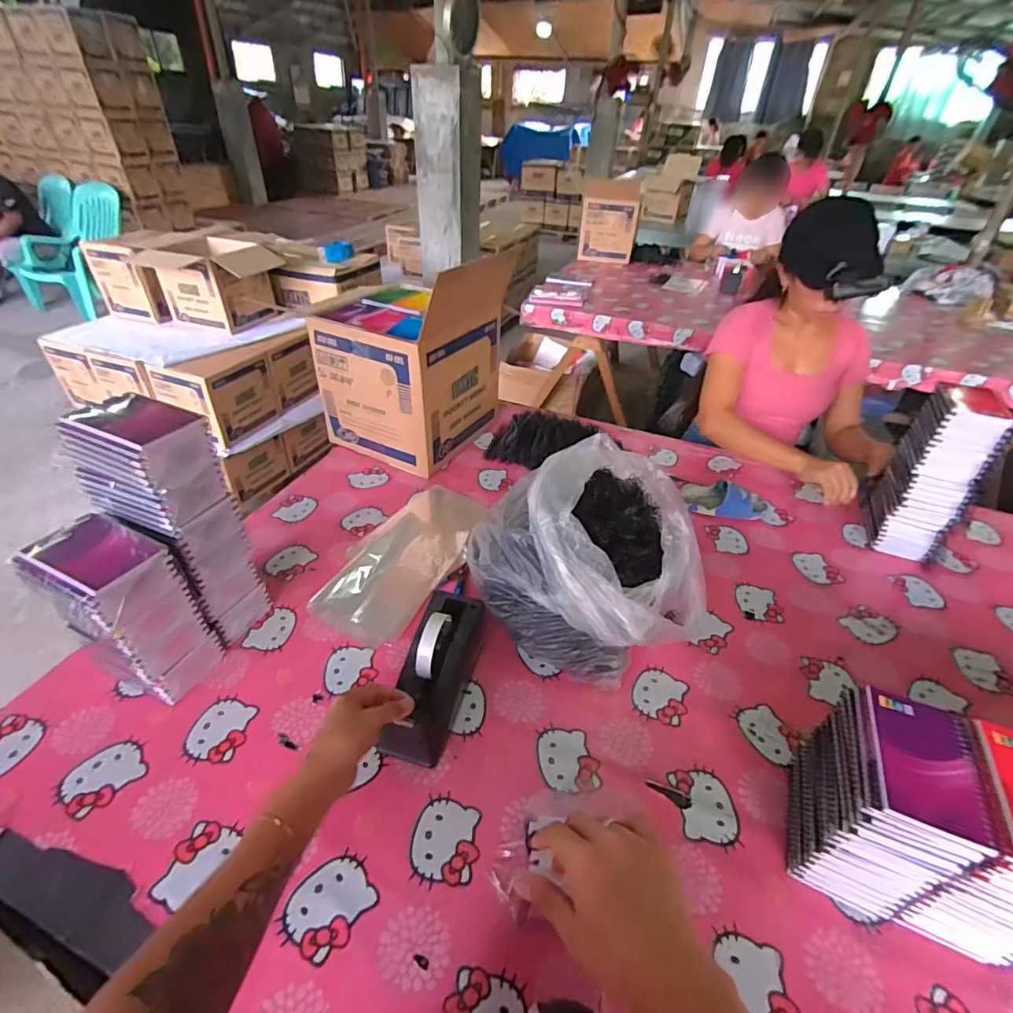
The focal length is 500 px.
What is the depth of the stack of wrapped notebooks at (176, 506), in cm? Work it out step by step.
Edge pixels: (114, 399), (237, 641)
Physical size ≈ 37.0 cm
Size in pixels = sqrt((237 - 114)^2 + (641 - 399)^2) = 271 px
Distance from the camera = focal length * physical size / size in pixels = 500 * 37.0 / 271 = 68.3 cm
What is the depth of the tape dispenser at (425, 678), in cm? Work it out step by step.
Edge pixels: (464, 595), (402, 761)
Physical size ≈ 23.5 cm
Size in pixels = sqrt((464 - 402)^2 + (761 - 595)^2) = 177 px
Distance from the camera = focal length * physical size / size in pixels = 500 * 23.5 / 177 = 66.4 cm
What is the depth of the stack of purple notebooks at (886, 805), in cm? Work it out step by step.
Edge pixels: (873, 688), (873, 923)
Physical size ≈ 24.3 cm
Size in pixels = 923 - 688 = 235 px
Distance from the camera = focal length * physical size / size in pixels = 500 * 24.3 / 235 = 51.7 cm
